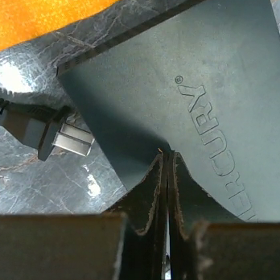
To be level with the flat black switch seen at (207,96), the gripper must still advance 0.9 in.
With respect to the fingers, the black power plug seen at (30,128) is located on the left.
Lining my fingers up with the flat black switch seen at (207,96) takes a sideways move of 0.7 in to the right.
